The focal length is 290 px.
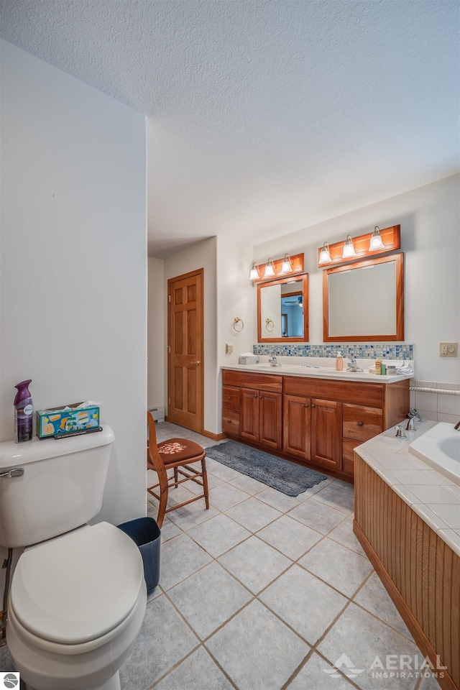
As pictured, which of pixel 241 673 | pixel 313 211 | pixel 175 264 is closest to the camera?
pixel 241 673

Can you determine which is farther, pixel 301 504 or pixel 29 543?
pixel 301 504

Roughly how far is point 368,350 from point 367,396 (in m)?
0.71

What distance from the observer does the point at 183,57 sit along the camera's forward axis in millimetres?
1367

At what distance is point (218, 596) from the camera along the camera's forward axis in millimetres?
1349

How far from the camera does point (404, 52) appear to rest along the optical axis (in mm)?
1341

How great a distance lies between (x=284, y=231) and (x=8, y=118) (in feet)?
8.78

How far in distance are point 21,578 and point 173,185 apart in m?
2.55

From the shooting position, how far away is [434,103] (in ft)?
5.28

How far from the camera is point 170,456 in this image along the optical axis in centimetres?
194

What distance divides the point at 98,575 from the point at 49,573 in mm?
156

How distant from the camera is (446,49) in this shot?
4.34 feet

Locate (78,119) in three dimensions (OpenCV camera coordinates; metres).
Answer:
(-0.75, -1.11, 1.45)

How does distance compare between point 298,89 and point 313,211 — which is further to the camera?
point 313,211

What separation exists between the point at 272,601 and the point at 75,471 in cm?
104

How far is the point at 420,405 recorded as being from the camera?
248 cm

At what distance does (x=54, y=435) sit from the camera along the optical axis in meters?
1.24

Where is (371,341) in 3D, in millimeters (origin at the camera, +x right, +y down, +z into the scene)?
(1336, -30, 2768)

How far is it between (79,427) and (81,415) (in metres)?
0.05

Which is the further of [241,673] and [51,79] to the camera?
[51,79]

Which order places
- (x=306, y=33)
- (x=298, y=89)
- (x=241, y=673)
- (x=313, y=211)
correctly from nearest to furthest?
(x=241, y=673) → (x=306, y=33) → (x=298, y=89) → (x=313, y=211)

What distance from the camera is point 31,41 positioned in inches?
50.5

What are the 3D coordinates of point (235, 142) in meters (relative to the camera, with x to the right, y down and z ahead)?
(0.04, -1.33, 1.93)
